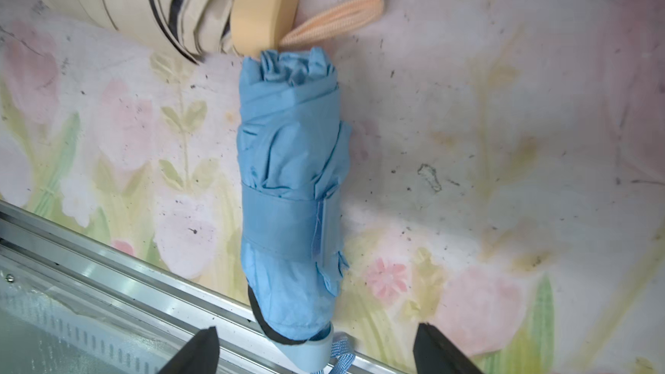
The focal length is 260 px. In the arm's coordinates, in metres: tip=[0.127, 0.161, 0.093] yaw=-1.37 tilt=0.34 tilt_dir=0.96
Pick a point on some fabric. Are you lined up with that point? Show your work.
Fabric: at (293, 136)
Going straight down, the gripper lands at: (333, 281)
Gap right in the image: about -0.016 m
Gap up in the image: about 0.068 m
Image right, in the arm's axes = (cos(yaw), sin(yaw)) = (cos(-1.37), sin(-1.37)) = (0.199, -0.980)
Image up, in the arm's axes = (-sin(yaw), cos(yaw)) = (0.980, 0.199)
Move = gap right * image right + gap up * image up = -0.016 * (0.199, -0.980) + 0.068 * (0.980, 0.199) = (0.063, 0.029) m
New position = tip + move = (0.127, 0.161) + (0.063, 0.029) = (0.190, 0.190) m
Length of the move = sqrt(0.063^2 + 0.029^2) = 0.069 m
Lined up (within 0.02 m)? 0.069 >= 0.02, so no
